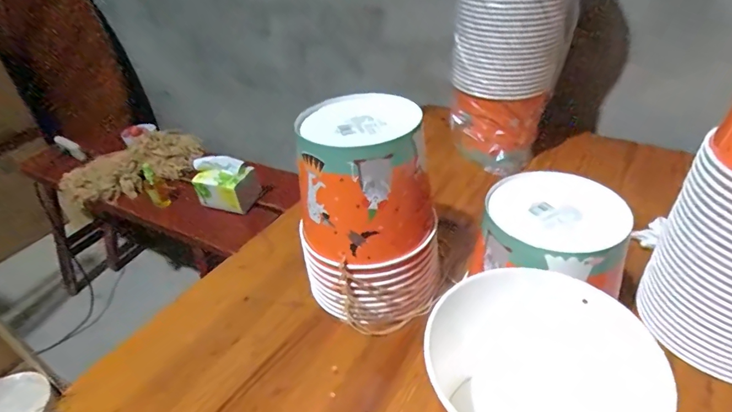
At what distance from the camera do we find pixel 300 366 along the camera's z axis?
46.7 centimetres

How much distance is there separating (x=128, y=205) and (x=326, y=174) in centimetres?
102.8

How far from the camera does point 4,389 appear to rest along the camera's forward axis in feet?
2.425

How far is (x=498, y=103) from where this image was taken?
0.685 m

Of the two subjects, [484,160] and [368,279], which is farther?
[484,160]

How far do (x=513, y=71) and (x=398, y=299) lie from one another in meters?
0.402

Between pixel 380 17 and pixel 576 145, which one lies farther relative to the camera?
pixel 380 17

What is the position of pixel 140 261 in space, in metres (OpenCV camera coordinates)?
(-0.875, 0.215, 1.647)

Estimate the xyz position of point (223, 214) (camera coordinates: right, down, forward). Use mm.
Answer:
(-372, 22, 1109)

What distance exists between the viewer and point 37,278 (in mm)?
1570

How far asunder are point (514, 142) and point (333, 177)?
437 mm

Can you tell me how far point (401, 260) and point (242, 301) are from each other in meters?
0.232

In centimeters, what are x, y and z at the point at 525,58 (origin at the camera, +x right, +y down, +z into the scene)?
(24.1, -22.3, 64.1)

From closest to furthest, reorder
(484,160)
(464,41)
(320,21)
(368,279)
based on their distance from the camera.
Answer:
(368,279) < (464,41) < (484,160) < (320,21)

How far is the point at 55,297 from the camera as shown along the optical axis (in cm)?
159.9

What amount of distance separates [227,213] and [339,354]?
72.2 cm

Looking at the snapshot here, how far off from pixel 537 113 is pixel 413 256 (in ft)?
1.283

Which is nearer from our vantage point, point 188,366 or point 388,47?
point 188,366

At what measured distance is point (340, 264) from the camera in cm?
45.1

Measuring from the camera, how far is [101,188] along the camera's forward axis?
1.149m

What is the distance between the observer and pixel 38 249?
4.971 feet

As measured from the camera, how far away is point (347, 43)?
1.096 m

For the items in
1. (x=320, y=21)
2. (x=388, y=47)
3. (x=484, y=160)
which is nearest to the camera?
(x=484, y=160)
